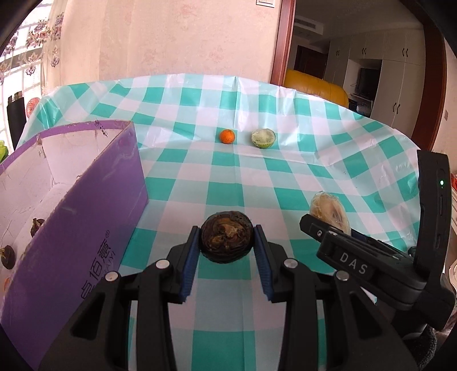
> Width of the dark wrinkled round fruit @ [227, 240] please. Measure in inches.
about 1.4 in
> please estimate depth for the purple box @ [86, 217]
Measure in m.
about 0.096 m
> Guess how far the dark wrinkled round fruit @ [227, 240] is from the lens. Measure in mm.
about 104 mm
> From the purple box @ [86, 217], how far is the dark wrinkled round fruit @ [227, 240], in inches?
about 4.1 in
